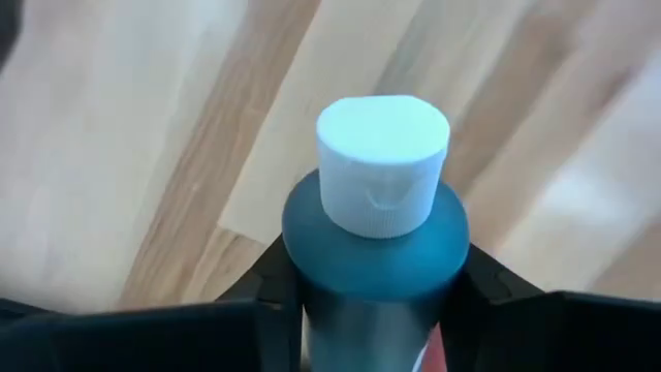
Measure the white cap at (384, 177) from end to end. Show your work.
Actual size ~ 3.3 cm
Endpoints: (382, 96), (387, 237)
Size in the image = sqrt((387 - 382)**2 + (237 - 96)**2) = 141 px
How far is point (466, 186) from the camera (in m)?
0.21
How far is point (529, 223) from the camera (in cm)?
22.4
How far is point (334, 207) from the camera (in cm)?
7.5
